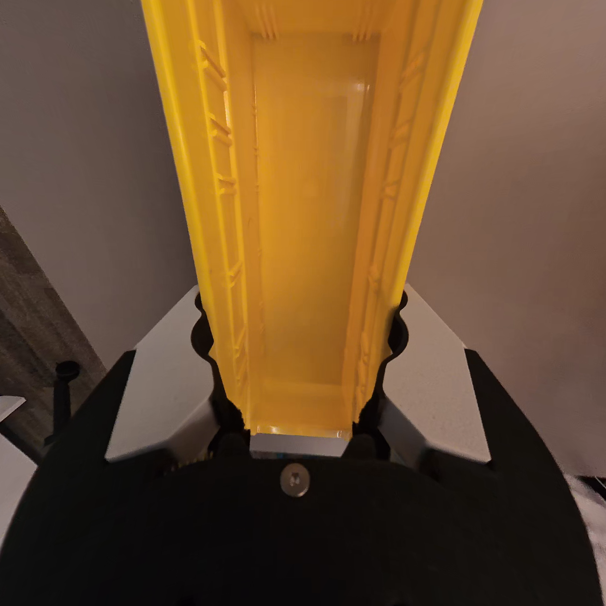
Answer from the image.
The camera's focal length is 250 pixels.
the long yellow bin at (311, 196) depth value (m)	0.183
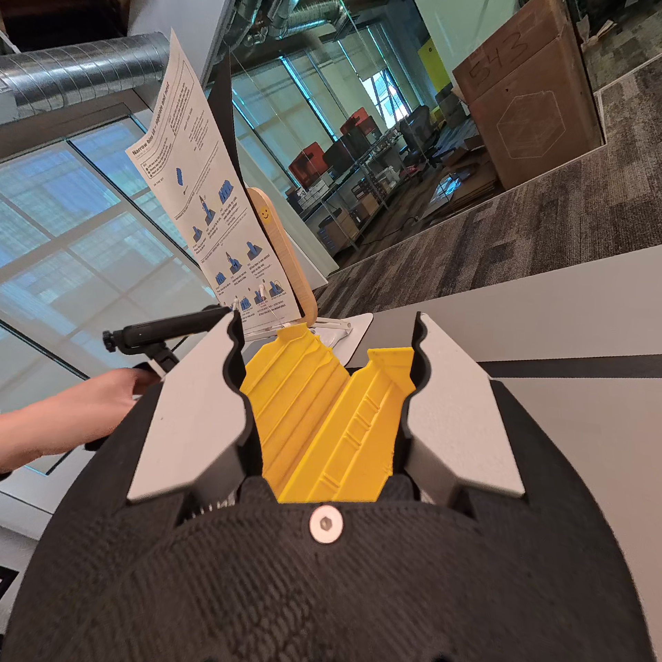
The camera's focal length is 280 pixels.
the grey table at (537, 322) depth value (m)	0.333
